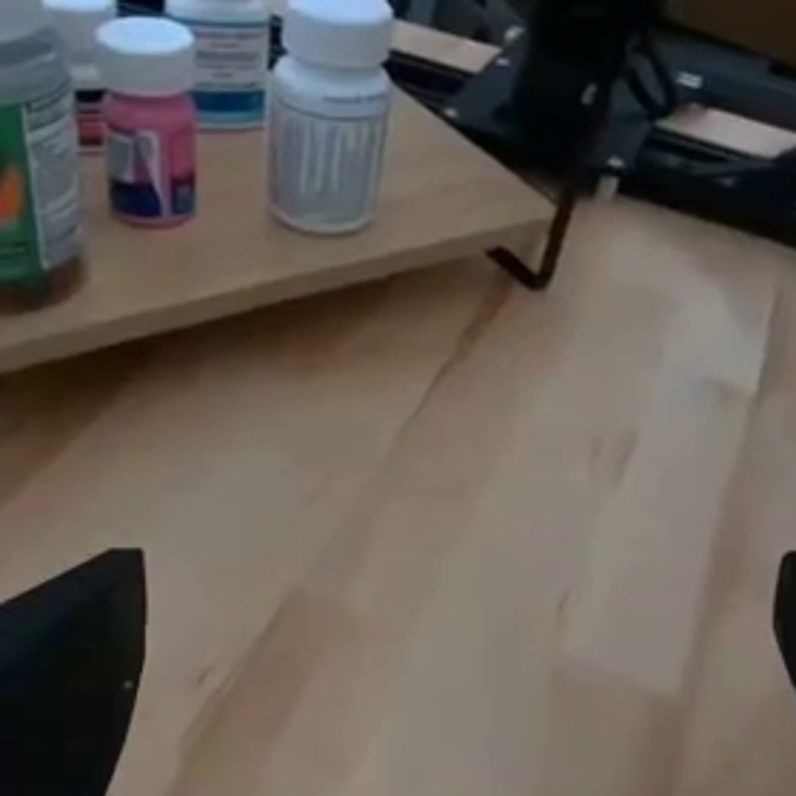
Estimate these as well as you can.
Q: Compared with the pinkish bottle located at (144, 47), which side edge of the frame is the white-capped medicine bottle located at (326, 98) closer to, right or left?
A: Right.
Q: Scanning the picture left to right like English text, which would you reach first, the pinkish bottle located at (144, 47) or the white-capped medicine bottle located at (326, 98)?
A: The pinkish bottle.
